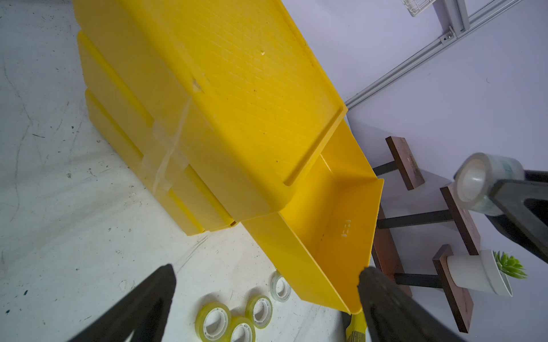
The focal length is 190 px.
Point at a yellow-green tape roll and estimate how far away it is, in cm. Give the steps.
Location: (240, 329)
Edges: (228, 329), (254, 329)
Size in pixels = 254 - 228 = 26 px
Physical size ≈ 4.1 cm
Depth = focal length × physical size / size in pixels = 190 × 4.1 / 26 = 30.0 cm
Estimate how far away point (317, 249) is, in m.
0.249
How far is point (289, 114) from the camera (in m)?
0.177
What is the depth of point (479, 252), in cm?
44.4
